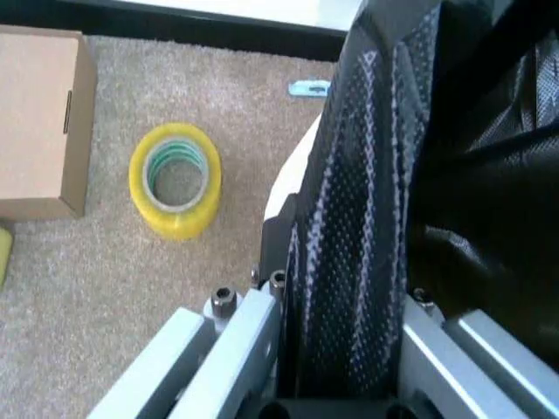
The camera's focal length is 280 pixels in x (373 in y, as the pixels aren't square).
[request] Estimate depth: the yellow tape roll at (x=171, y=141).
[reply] That's 40.1 centimetres.
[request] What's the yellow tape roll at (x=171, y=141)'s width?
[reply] I'd say 11.8 centimetres.
